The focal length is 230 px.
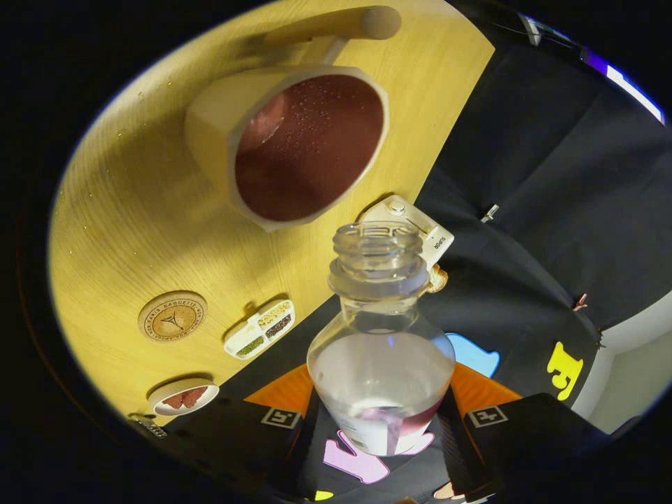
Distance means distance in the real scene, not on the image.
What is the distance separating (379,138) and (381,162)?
0.893ft

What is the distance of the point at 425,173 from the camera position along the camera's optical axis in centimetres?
57.9

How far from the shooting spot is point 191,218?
16.2 cm

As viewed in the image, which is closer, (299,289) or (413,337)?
(413,337)

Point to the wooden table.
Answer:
(142,210)

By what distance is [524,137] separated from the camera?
62.5cm

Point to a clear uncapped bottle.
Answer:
[380, 335]

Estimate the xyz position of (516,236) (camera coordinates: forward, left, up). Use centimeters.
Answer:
(87.9, -88.0, 10.3)

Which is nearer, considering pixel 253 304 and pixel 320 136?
pixel 320 136

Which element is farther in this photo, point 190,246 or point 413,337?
point 190,246

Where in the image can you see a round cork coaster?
(172, 316)

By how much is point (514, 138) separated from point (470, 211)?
1.592 feet

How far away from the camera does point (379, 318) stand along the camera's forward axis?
0.08 m

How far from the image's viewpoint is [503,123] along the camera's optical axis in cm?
65.5

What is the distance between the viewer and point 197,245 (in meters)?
0.19

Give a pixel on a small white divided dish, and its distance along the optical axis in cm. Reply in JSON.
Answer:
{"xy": [259, 330], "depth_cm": 35.1}

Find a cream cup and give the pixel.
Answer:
(297, 148)

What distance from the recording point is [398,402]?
2.65 inches

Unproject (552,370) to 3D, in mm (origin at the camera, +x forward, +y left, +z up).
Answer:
(523, -916, -615)

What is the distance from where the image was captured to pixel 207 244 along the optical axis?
0.647ft

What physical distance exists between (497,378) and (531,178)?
1.00m

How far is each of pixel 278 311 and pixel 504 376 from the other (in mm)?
812
